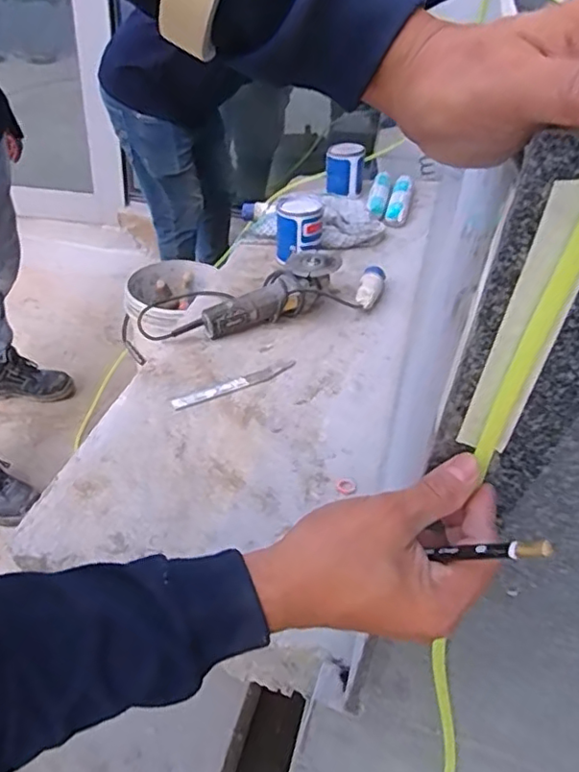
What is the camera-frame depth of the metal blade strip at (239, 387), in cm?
96.9
